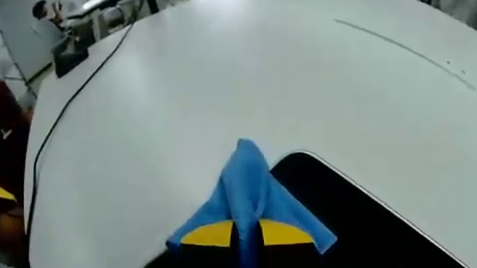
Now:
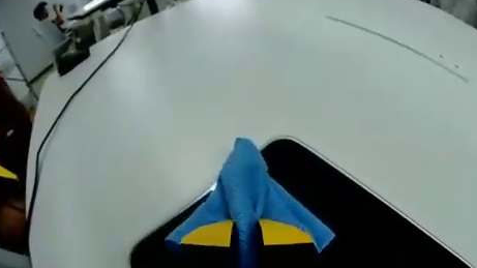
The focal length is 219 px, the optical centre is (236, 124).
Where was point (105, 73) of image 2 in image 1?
[104, 74]
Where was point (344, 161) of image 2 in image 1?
[348, 168]
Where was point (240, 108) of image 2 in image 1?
[243, 112]
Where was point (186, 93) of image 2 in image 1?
[188, 96]
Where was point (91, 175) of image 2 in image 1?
[91, 180]
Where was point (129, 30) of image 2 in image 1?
[129, 30]
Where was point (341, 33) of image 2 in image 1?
[344, 35]
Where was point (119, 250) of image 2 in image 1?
[121, 258]
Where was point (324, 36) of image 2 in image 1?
[327, 38]
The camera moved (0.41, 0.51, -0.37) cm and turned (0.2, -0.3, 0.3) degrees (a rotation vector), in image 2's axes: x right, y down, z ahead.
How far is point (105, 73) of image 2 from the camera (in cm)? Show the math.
In image 1: (104, 74)
Lens distortion: too large to triangulate
Estimated depth ≈ 33.5 cm
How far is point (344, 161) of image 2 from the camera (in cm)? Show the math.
In image 1: (348, 168)
Lens distortion: too large to triangulate
Estimated depth ≈ 15.5 cm
